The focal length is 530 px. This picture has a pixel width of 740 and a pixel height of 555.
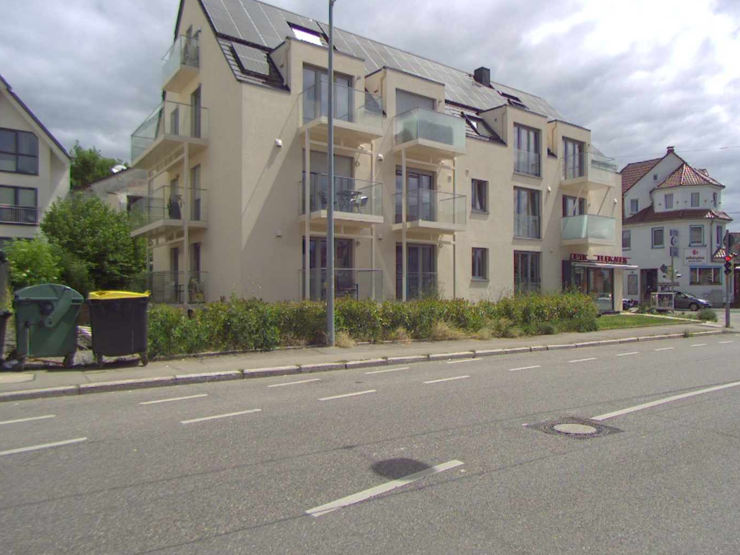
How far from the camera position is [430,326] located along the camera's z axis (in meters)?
14.5

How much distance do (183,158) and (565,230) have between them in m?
17.1

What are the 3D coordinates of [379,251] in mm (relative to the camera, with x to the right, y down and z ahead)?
(352, -893, 19208)

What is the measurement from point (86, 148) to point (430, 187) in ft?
124

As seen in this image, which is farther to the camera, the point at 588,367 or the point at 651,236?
the point at 651,236

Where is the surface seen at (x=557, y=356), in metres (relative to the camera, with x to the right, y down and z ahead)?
(4.23, 1.70, 11.79)

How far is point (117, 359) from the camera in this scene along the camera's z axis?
1019cm

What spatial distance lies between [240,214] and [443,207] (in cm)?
841

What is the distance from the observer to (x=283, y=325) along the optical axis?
1242cm

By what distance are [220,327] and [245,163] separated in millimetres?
6480

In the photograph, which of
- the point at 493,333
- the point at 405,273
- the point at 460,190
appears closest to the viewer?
the point at 493,333

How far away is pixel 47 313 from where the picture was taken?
9456 mm

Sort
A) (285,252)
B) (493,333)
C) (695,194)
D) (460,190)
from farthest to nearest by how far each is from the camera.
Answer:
(695,194), (460,190), (285,252), (493,333)

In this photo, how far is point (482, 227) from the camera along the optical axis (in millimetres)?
22380

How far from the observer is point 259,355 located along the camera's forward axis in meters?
10.6

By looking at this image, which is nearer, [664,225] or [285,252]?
[285,252]

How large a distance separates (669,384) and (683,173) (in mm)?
45771

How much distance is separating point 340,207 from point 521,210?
9109mm

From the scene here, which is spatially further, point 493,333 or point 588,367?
point 493,333

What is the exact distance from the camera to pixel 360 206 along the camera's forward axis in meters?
18.8

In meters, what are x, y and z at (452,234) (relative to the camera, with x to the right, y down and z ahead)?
(3.17, -1.59, 20.26)

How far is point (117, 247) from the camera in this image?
1090 inches

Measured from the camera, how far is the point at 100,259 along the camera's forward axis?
26.6 metres
